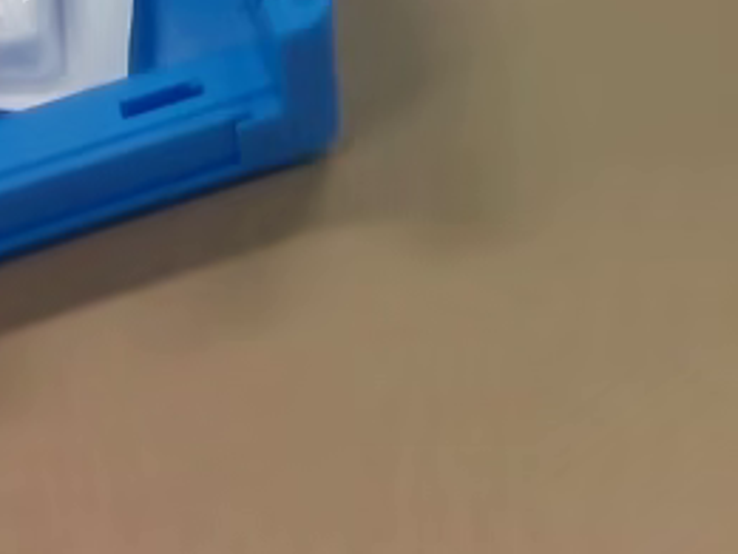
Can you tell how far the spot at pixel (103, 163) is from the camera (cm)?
Roughly 45.2 cm.
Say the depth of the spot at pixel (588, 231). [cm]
Roughly 49.2 cm.
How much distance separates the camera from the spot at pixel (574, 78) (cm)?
Roughly 51.7 cm.
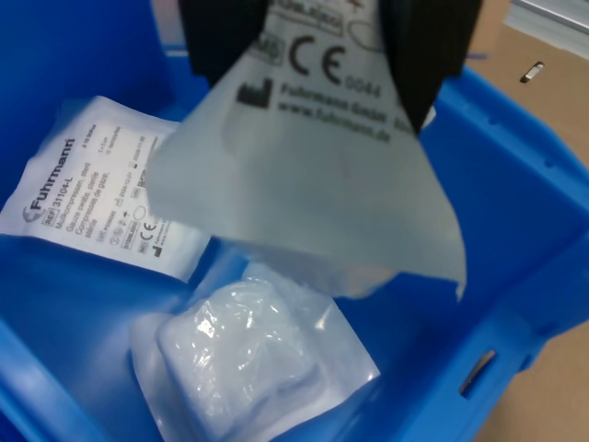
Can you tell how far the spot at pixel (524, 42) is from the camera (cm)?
Roughly 39.9 cm.
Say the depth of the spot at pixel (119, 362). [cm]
Roughly 23.1 cm.
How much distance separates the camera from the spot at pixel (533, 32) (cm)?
Roughly 40.8 cm.
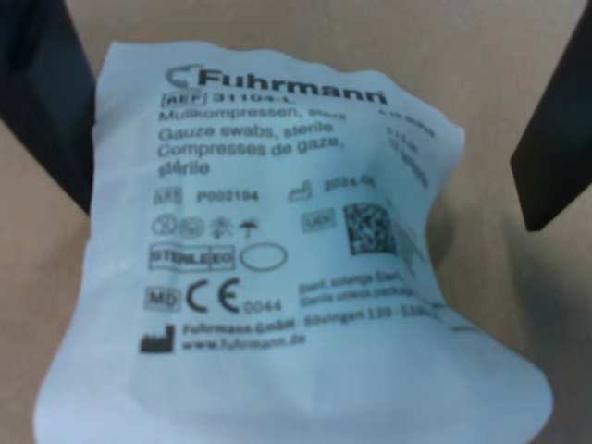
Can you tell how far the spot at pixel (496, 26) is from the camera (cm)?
Roughly 16.2 cm.
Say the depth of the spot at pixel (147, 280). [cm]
Roughly 8.3 cm.
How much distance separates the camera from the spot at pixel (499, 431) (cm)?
Roughly 8.1 cm.
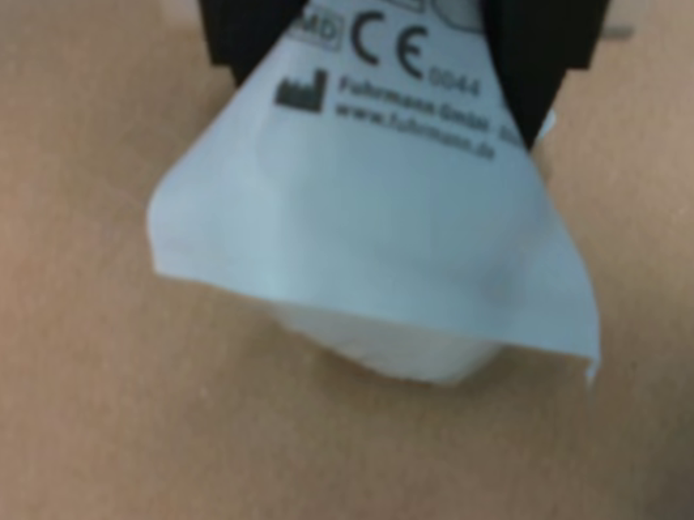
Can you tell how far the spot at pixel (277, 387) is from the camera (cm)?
Roughly 11.3 cm.
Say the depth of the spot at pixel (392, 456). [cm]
Roughly 11.0 cm.
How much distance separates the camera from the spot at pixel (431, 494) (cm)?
Roughly 10.8 cm.
